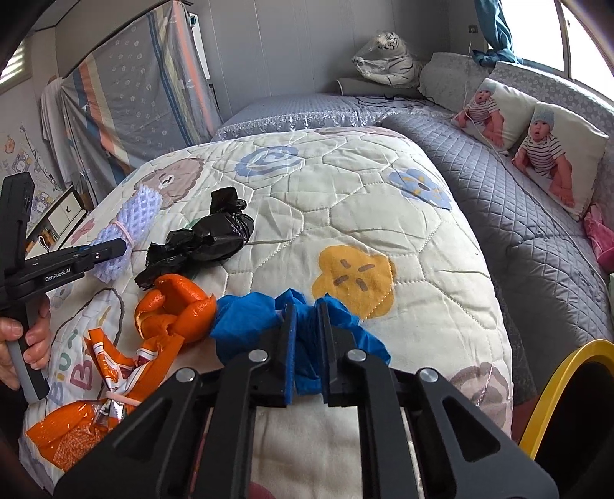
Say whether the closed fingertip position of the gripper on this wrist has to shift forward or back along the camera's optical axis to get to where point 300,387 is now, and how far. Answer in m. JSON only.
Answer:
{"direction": "back", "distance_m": 0.020}

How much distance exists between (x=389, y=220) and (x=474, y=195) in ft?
1.46

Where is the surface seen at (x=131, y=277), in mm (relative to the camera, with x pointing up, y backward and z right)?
(-32, -214, -200)

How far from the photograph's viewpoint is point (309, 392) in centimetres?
11.0

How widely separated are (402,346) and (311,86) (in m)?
2.23

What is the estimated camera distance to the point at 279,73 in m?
1.66

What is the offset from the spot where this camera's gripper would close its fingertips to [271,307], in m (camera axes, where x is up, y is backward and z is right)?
(0.004, -0.002, -0.021)

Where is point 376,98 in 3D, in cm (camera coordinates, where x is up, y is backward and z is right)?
(110.4, -141.0, 50.6)

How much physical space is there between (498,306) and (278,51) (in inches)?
89.19

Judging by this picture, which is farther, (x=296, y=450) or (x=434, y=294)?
(x=434, y=294)

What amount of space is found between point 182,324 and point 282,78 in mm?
2220

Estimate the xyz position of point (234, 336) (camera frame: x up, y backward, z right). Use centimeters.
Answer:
(-4.8, -11.8, -3.9)

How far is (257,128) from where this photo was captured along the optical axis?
1136 mm

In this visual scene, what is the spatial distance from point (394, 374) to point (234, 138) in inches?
53.49

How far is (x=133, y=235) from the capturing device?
21.0 cm

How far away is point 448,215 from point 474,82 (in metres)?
1.48

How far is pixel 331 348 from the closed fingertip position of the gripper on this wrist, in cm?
5.0

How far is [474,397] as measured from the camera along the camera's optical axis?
0.297 ft

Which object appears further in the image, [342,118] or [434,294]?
[342,118]

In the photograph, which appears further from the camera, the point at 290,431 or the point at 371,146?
the point at 371,146

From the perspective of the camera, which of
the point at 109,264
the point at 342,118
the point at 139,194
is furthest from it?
the point at 342,118

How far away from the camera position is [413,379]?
6.4 cm

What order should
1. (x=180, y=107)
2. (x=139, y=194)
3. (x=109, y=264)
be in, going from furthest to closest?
(x=180, y=107), (x=139, y=194), (x=109, y=264)

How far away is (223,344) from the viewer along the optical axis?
12.0 centimetres

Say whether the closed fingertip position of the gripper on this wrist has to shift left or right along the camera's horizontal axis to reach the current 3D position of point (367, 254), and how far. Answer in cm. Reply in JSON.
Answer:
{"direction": "right", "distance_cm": 4.6}

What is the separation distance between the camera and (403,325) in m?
0.13

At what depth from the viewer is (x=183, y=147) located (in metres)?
1.59
